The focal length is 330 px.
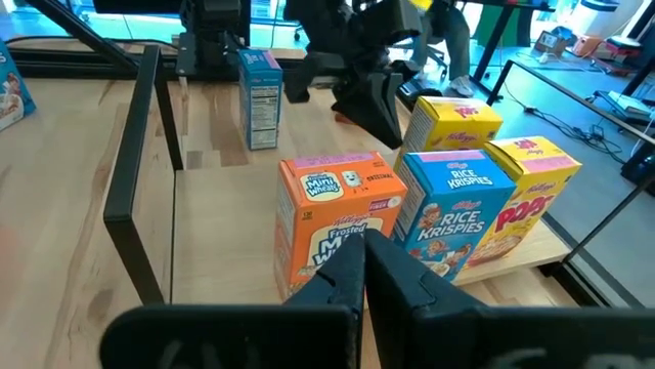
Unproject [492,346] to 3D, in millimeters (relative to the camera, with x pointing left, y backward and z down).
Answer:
(-17, -36, 18)

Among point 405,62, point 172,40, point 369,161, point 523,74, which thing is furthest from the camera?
point 523,74

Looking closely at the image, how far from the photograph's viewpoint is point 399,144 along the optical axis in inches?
13.87

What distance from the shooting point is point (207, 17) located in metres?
0.554

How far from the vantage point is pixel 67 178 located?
39.3 cm

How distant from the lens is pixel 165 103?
31.2 centimetres

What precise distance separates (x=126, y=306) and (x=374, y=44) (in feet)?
1.104

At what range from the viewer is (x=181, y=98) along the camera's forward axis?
56.9cm

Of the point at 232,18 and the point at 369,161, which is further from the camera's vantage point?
the point at 232,18

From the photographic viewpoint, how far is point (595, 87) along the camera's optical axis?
364.2 cm

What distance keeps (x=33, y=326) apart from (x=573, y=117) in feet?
12.388

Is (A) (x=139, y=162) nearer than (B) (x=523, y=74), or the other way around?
(A) (x=139, y=162)

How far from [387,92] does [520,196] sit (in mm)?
169

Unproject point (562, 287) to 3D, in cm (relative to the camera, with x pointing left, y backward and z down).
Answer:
(-26.6, -38.3, 11.9)

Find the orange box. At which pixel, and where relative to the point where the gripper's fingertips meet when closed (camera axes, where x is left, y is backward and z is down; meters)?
(333, 219), offset (0.011, -0.094, 0.003)

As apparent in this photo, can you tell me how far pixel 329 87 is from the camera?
34.1 cm

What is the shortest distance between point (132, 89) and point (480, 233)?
589mm

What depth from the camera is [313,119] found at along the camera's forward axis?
0.583 meters
